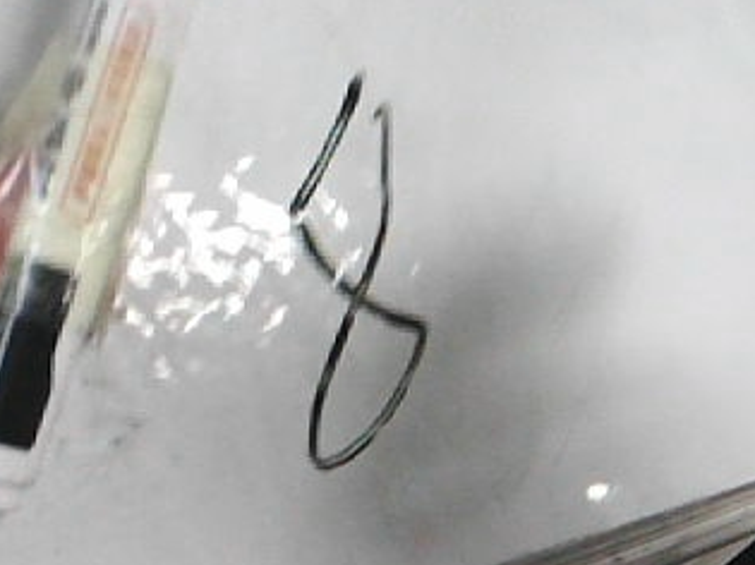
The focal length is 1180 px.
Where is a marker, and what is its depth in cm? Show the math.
Location: (94, 140)
Edges: (13, 225), (121, 256)
Apparent size = √((121 - 13)² + (256 - 225)²) = 112 px
Physical size ≈ 1.9 cm
Distance from the camera = focal length × physical size / apparent size = 1180 × 1.9 / 112 = 20.0 cm
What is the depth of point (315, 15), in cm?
24.8
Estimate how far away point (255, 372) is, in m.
0.26
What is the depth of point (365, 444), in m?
0.29
